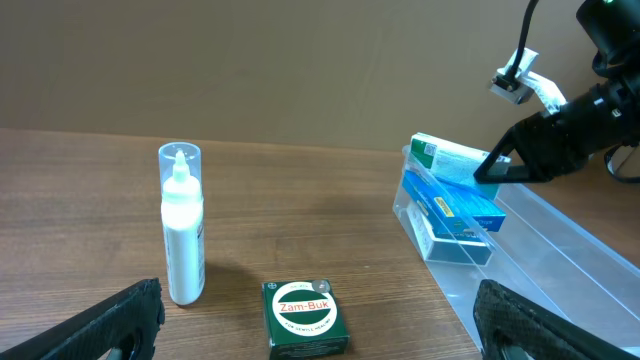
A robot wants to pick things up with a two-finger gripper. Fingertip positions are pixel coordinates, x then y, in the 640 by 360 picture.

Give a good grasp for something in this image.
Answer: [[144, 189], [215, 187]]

